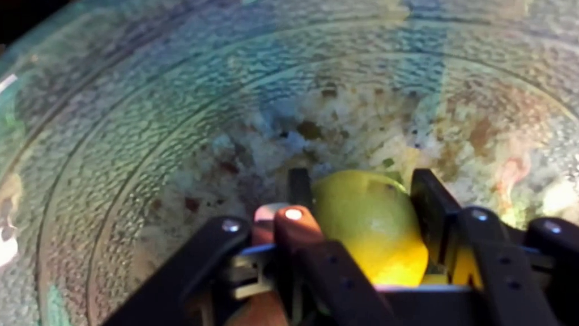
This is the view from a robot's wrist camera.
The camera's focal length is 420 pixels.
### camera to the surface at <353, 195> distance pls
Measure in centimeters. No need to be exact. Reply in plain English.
Along the camera's viewing axis, the surface at <353, 195> is 16 centimeters out.

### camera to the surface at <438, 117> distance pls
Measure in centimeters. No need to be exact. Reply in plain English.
Along the camera's viewing axis, the surface at <438, 117> is 18 centimeters out.

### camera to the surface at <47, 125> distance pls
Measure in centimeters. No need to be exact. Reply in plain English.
Along the camera's viewing axis, the surface at <47, 125> is 11 centimeters out.

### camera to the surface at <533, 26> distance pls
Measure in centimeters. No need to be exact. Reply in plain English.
Along the camera's viewing axis, the surface at <533, 26> is 11 centimeters out.

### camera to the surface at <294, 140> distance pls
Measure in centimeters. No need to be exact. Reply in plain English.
Along the camera's viewing axis, the surface at <294, 140> is 19 centimeters out.

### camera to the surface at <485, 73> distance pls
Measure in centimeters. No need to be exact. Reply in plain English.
Along the camera's viewing axis, the surface at <485, 73> is 13 centimeters out.

